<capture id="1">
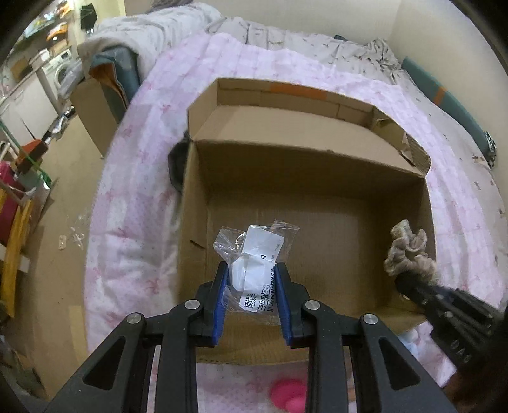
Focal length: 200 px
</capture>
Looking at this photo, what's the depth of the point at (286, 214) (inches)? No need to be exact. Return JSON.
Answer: {"answer_in": 10}
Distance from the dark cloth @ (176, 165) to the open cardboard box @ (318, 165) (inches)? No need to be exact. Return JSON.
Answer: {"answer_in": 7}
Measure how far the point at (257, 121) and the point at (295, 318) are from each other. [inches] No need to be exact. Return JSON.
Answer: {"answer_in": 8}
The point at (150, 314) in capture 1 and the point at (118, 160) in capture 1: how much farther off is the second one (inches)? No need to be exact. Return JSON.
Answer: {"answer_in": 4}
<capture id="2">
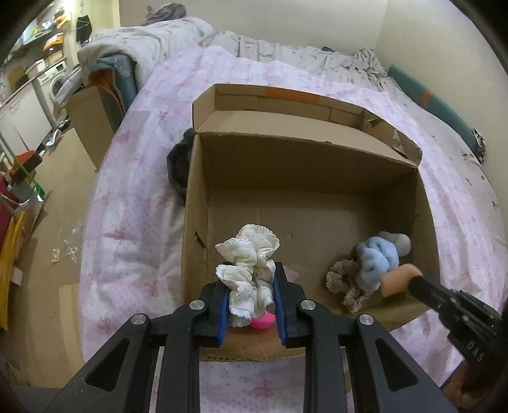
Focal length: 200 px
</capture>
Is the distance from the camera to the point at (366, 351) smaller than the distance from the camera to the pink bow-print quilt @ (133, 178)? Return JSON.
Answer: {"answer": true}
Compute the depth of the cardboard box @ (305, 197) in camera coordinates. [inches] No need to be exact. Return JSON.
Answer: {"answer_in": 10}
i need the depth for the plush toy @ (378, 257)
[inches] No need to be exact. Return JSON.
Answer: {"answer_in": 7}
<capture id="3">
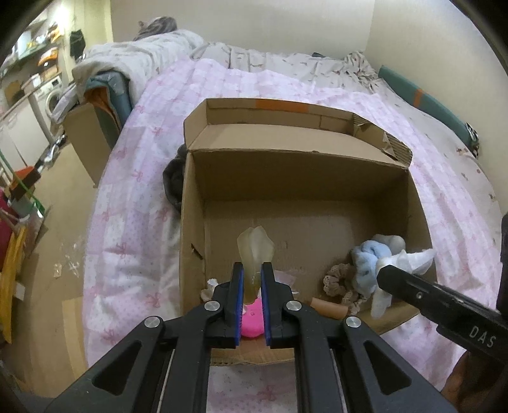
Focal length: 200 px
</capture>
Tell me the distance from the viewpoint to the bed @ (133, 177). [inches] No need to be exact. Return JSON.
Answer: {"answer_in": 11}
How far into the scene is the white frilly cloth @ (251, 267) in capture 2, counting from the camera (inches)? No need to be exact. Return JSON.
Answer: {"answer_in": 4}
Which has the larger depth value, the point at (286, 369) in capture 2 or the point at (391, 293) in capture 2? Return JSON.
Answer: {"answer": "point at (286, 369) in capture 2"}
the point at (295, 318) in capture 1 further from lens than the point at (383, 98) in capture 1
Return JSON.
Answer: {"answer": false}
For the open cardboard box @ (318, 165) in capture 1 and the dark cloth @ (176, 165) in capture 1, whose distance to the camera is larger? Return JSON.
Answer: {"answer": "dark cloth"}
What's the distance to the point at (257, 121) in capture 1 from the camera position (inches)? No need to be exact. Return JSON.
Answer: {"answer_in": 8}
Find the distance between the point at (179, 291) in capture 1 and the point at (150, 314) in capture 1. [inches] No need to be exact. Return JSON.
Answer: {"answer_in": 5}
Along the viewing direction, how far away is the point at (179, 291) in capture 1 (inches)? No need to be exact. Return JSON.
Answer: {"answer_in": 5}
